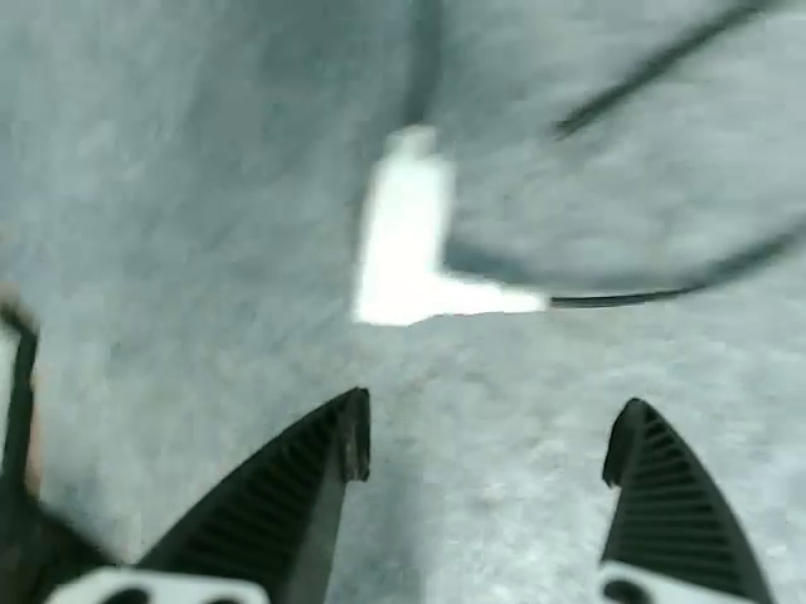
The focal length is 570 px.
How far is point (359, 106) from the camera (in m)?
0.183
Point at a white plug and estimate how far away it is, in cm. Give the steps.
Pixel: (404, 288)
Edges: (430, 128), (450, 313)
Size in pixels = √((450 − 430)² + (313 − 128)²) = 186 px
True size ≈ 6.2 cm
Distance = focal length × true size ÷ size in pixels = 570 × 6.2 ÷ 186 = 19.0 cm
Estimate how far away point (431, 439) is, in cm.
20.5
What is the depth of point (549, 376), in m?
0.201
